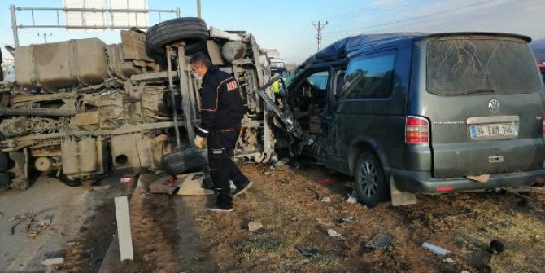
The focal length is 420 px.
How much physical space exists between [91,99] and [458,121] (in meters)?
5.88

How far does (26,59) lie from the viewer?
7246mm

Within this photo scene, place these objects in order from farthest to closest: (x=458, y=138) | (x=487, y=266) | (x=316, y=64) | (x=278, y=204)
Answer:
(x=316, y=64)
(x=278, y=204)
(x=458, y=138)
(x=487, y=266)

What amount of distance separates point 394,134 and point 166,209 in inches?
111

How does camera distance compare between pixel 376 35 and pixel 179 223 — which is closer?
pixel 179 223

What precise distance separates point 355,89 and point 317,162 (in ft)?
5.34

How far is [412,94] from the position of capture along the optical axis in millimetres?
3938

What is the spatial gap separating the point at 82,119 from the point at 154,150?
1273 millimetres

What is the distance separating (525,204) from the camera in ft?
15.0

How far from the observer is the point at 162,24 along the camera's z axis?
6.98 metres

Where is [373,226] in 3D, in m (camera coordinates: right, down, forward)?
(1.01, 0.90, 4.20)

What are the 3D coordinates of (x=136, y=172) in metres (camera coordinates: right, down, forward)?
(-2.30, 0.60, 7.14)

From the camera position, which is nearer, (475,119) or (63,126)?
(475,119)

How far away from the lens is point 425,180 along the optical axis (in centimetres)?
397

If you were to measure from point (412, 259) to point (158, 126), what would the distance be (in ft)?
16.7

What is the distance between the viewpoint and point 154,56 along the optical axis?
25.2 feet

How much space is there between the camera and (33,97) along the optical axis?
733 centimetres

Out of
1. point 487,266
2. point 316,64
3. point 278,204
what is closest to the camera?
point 487,266

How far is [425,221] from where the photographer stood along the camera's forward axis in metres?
4.22

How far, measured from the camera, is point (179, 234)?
14.0 feet

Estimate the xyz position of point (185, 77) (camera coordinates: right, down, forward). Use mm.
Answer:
(-1501, -1019, 7250)

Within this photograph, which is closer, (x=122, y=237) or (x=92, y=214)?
(x=122, y=237)

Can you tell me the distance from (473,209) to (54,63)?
6788 mm
